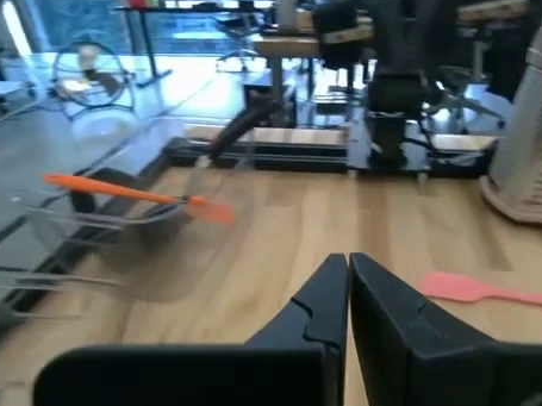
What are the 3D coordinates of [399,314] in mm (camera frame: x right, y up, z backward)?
(23, -20, -66)

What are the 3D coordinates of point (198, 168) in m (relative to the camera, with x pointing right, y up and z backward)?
(-0.093, 0.045, -0.517)

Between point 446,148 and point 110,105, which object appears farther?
point 110,105

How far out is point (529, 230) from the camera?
0.453 m

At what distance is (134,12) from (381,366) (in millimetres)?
5252

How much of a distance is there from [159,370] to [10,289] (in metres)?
0.463

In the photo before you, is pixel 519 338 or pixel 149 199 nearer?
pixel 519 338

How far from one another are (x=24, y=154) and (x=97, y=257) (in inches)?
123.58

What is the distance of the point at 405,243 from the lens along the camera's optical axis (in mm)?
452

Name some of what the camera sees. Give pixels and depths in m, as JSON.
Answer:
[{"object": "orange spatula", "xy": [138, 193], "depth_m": 0.474}]

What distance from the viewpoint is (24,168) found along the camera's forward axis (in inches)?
113.06

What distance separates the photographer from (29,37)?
4.835m

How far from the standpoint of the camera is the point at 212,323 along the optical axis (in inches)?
14.64

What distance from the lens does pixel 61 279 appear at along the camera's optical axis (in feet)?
1.446

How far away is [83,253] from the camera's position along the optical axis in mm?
478

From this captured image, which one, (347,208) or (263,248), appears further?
(347,208)

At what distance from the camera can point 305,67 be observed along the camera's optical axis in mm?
3019

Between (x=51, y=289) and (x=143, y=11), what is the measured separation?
185.33 inches
